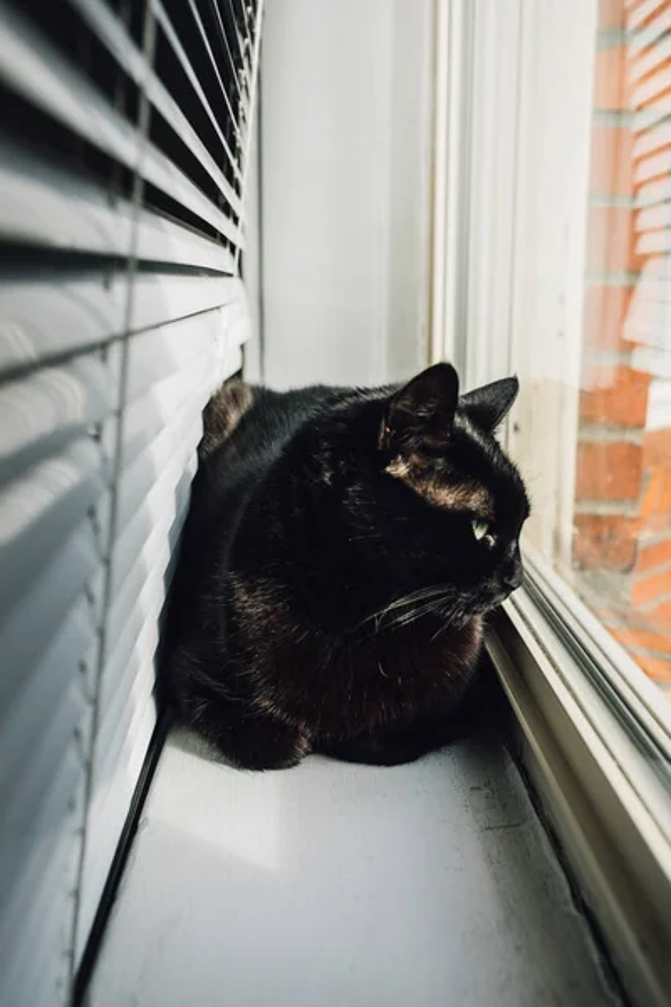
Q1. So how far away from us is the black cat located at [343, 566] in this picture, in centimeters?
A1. 70.8

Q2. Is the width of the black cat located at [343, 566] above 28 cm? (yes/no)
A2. no

